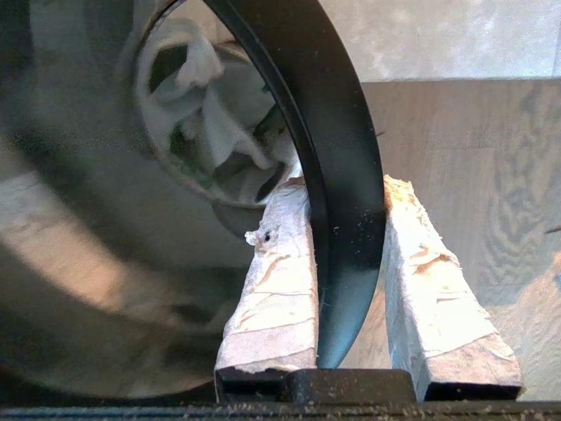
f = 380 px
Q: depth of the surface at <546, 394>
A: Depth: 82.0 centimetres.
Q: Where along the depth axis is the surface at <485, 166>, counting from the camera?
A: Roughly 71.5 centimetres from the viewpoint.
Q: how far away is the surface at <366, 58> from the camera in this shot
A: That's 66.5 centimetres.
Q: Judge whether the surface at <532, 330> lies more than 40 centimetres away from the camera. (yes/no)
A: yes
